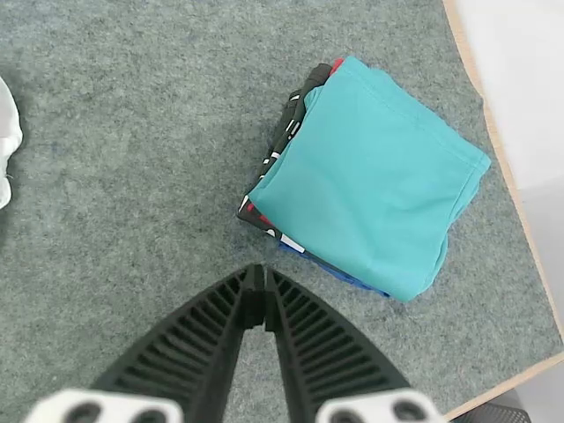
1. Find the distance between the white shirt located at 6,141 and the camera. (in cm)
28.2 cm.
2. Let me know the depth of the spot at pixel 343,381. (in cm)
8.5 cm.
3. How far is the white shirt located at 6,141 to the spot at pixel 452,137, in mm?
345 mm.
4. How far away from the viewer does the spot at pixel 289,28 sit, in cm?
39.8 cm.
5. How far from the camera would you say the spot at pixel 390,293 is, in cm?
29.7 cm.
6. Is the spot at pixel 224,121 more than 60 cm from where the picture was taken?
No.
